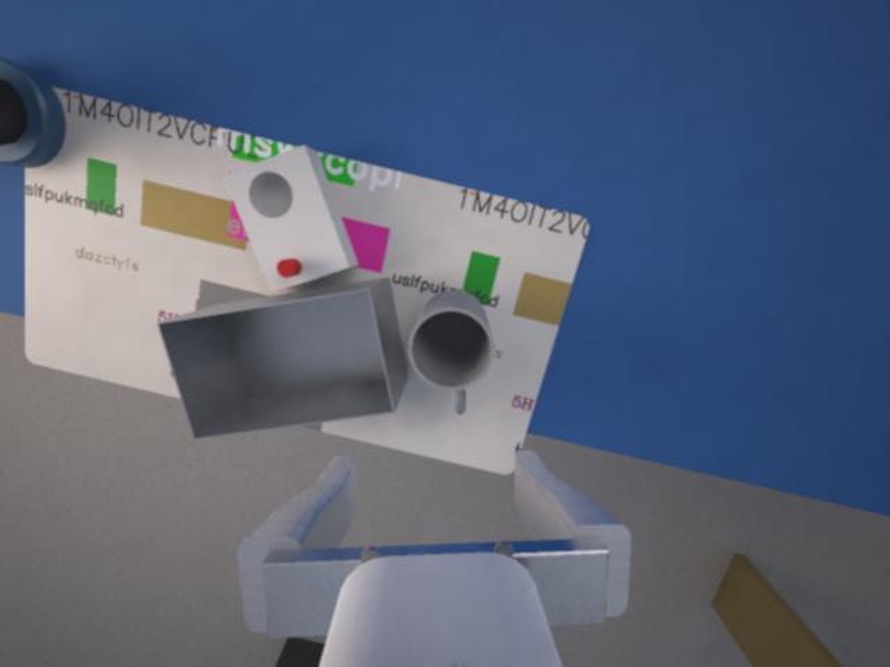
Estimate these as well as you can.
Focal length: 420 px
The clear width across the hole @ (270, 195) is 3.9 cm.
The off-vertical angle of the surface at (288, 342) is 90 deg.
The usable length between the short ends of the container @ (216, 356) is 17.3 cm.
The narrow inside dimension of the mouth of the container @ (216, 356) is 10.1 cm.
